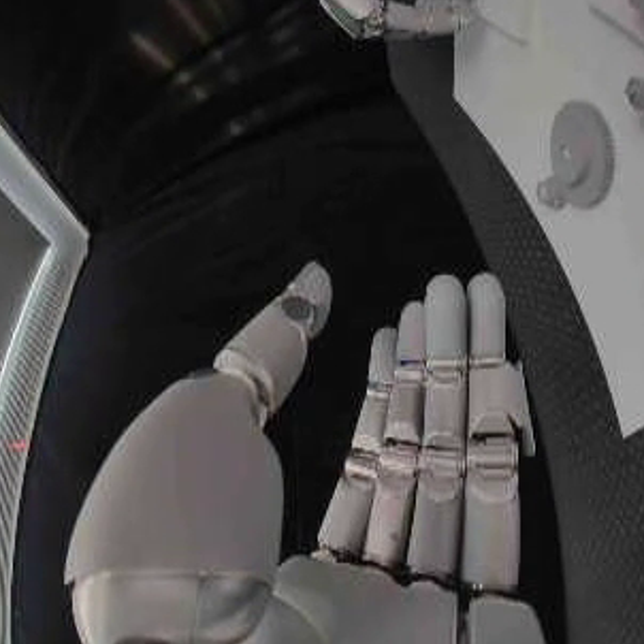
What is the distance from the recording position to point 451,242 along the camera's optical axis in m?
0.813

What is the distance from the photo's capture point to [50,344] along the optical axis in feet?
3.361

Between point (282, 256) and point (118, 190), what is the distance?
115.2 centimetres

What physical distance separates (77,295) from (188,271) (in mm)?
760

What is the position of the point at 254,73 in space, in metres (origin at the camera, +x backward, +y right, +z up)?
(-1.101, -0.265, 0.867)

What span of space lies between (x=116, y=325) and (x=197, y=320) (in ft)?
1.360

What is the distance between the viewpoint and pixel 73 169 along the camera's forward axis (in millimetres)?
1185

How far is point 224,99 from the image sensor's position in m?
1.153

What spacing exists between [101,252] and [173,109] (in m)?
0.678

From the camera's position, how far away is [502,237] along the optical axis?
0.306 m

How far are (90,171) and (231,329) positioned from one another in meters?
1.269

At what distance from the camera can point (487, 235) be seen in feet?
1.135

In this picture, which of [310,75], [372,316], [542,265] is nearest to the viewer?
[542,265]

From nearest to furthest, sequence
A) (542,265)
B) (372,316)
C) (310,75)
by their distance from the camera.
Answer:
1. (542,265)
2. (372,316)
3. (310,75)

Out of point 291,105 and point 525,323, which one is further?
point 291,105

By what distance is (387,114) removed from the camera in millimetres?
1184

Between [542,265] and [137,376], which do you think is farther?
[137,376]

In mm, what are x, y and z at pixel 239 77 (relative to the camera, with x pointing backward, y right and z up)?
(-1104, -330, 861)

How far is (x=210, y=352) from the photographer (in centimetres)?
78.5

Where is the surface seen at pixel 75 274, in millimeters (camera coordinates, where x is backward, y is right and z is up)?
(-1248, -1314, 276)

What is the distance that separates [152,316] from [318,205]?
64.6 centimetres

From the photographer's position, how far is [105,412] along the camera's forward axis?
0.784m

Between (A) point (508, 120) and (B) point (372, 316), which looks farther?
(B) point (372, 316)
